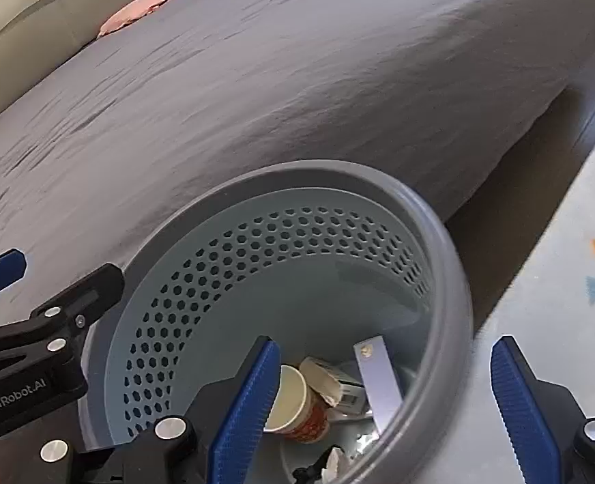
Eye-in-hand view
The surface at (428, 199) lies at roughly 52.7 cm from the camera.
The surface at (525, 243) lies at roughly 75.9 cm from the camera.
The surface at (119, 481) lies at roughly 7.1 cm from the camera.
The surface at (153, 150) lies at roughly 41.8 cm from the camera.
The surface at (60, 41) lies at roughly 170.7 cm from the camera.
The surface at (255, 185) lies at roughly 33.0 cm from the camera.
